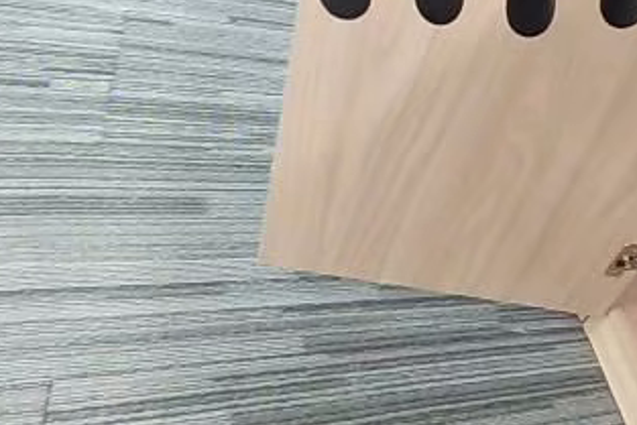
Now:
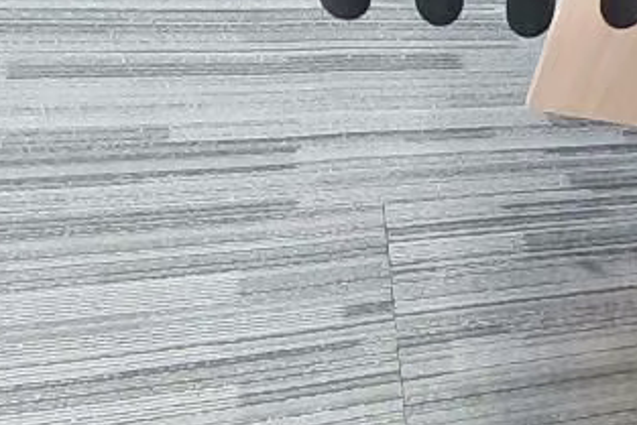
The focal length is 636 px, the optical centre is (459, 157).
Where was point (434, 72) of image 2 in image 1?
[169, 217]
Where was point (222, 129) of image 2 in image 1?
out of view
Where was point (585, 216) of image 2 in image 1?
[312, 387]
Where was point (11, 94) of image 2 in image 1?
out of view
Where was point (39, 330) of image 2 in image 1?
out of view
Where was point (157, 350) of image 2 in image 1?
out of view
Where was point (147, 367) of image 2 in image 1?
out of view
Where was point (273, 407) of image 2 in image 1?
out of view
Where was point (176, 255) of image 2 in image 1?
out of view
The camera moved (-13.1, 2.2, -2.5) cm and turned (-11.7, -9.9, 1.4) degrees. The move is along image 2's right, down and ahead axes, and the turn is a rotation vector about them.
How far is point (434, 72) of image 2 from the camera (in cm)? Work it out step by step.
In image 1: (169, 217)
Lens distortion: small
With the camera's turn undone = (169, 217) rotated by (11.7, 9.9, -1.4) degrees = (293, 92)
Shift in x = 293 - 434 = -141 px
Pixels from centre = 293 - 459 = -166 px
Depth = (focal length * move right - pixels from centre * move ahead) / shift = (636 * (-13.1) - (-166) * (-2.5)) / (-141) = (-8331.6 - 415) / (-141) = -8746.6 / (-141) = 62.0 cm
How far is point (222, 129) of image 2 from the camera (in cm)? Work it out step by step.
In image 1: out of view, so can't triangulate
Depth ≈ 55.0 cm
